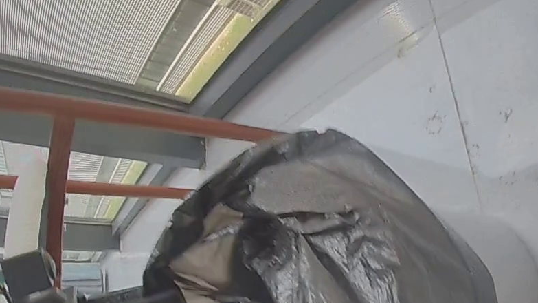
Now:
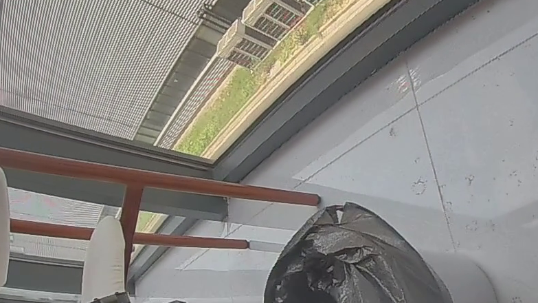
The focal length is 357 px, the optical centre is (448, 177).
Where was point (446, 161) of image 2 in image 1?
[472, 89]
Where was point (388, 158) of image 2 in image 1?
[394, 87]
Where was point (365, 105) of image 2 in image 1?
[366, 22]
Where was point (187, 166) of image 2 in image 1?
[159, 105]
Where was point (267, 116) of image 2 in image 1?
[249, 41]
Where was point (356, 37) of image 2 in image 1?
out of view
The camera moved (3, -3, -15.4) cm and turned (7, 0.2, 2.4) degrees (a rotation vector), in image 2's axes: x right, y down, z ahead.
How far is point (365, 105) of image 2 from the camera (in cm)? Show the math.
Same point in image 1: (366, 22)
Lens distortion: too large to triangulate
Depth by eye ≈ 74.5 cm
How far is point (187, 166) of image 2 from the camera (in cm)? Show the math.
Same point in image 1: (159, 105)
Lens distortion: too large to triangulate
Depth by eye ≈ 96.0 cm
